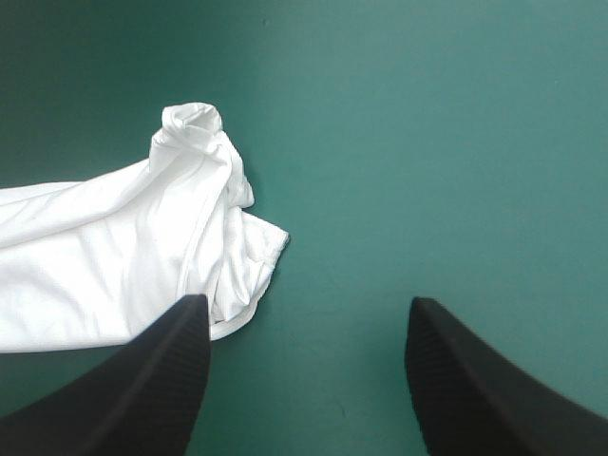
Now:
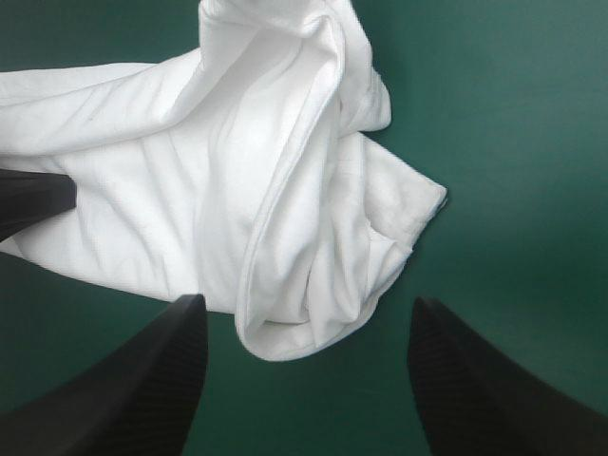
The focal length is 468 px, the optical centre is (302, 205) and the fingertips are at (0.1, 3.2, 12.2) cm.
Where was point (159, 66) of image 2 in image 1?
[96, 179]
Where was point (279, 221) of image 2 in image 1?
[200, 249]
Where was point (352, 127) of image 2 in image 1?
[235, 203]
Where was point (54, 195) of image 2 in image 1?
out of view
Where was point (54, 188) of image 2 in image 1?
out of view
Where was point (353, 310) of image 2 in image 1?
[246, 300]
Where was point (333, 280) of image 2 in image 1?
[232, 284]
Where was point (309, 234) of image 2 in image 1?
[218, 255]
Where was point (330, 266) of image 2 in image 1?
[230, 276]
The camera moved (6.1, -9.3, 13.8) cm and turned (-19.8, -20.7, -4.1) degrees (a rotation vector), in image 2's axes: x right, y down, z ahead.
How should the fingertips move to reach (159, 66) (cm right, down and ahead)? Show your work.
Match in image 1: (96, 179)
Lens distortion: small
Corrected for the turn = (96, 179) rotated by (19.8, 20.7, 4.1) degrees = (278, 6)
Disparity in x = 278 − 159 = 119 px
Pixels from centre = 278 − 302 = -24 px
Depth = (focal length × move right − pixels from centre × move ahead) ÷ disparity = (468 × 6.1 − (-24) × 13.8) ÷ 119 = (2854.8 − (-331.2)) ÷ 119 = 3186 ÷ 119 = 26.8 cm
Right of the camera = (x − centre x) × depth ÷ focal length = (159 − 302) × 26.8 ÷ 468 = -8.2 cm
Down from the camera = (y − centre y) × depth ÷ focal length = (66 − 205) × 26.8 ÷ 468 = -8.0 cm
Offset = (right, down, depth) − fingertips = (-8.2, -8.0, 26.8) − (0.1, 3.2, 12.2) = (-8.3, -11.2, 14.6) cm
Between the fingers? no
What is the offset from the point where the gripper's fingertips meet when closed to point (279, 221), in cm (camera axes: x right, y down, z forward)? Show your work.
Match in image 1: (200, 249)
Lens distortion: small
Corrected for the turn = (200, 249) rotated by (19.8, 20.7, 4.1) degrees = (375, 82)
Disparity in y = 82 − 221 = -139 px
Pixels from centre = 82 − 205 = -123 px
Depth = (focal length × move down − pixels from centre × move ahead) ÷ disparity = (468 × (-9.3) − (-123) × 13.8) ÷ (-139) = (-4352.4 − (-1697.4)) ÷ (-139) = -2655 ÷ (-139) = 19.1 cm
Right of the camera = (x − centre x) × depth ÷ focal length = (279 − 302) × 19.1 ÷ 468 = -0.9 cm
Down from the camera = (y − centre y) × depth ÷ focal length = (221 − 205) × 19.1 ÷ 468 = 0.7 cm
Offset = (right, down, depth) − fingertips = (-0.9, 0.7, 19.1) − (0.1, 3.2, 12.2) = (-1.0, -2.5, 6.9) cm
Between the fingers? no
